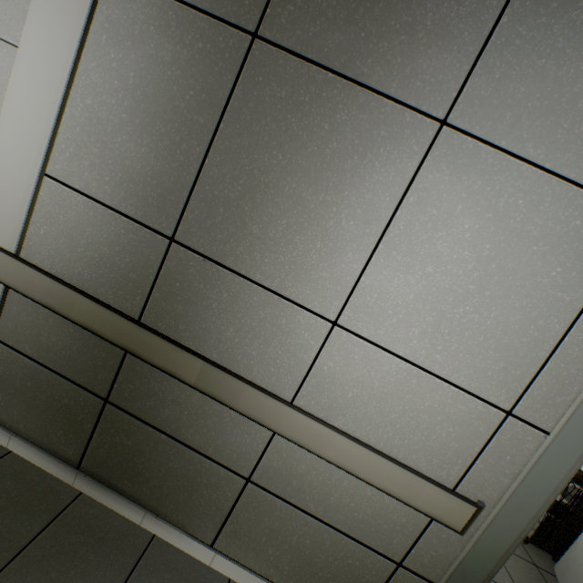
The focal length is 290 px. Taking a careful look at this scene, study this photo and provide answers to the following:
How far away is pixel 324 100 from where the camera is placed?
1.30 metres

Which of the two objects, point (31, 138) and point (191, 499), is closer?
point (31, 138)

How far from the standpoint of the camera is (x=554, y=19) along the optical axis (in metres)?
1.16

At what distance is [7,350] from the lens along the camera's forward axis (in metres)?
1.70

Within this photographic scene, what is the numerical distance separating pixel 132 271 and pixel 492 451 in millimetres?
2013

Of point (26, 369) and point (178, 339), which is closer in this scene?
point (178, 339)

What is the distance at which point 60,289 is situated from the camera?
1533mm

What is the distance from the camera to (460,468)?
1.44 meters

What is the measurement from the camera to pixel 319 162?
1.34 metres

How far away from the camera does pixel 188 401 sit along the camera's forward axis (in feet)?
5.21

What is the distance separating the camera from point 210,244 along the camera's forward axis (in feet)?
4.78

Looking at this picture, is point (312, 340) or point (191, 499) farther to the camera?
point (191, 499)

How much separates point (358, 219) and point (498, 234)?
0.61 meters

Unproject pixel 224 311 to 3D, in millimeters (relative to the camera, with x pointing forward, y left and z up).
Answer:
(1493, 343, -105)

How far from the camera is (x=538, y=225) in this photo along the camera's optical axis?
4.13 feet

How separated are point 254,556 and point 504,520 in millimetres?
1327

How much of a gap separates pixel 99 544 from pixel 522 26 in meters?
3.12

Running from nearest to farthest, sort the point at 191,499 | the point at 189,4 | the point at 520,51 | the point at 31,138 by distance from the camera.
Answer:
the point at 520,51
the point at 189,4
the point at 31,138
the point at 191,499

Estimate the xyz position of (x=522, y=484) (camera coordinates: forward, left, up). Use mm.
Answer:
(1378, -1092, -911)

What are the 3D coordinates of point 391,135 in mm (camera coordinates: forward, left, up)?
(1286, -440, 689)

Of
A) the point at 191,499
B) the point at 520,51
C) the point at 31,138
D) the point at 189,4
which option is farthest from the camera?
the point at 191,499

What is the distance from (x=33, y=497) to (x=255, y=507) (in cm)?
122

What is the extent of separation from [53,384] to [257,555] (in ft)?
5.00
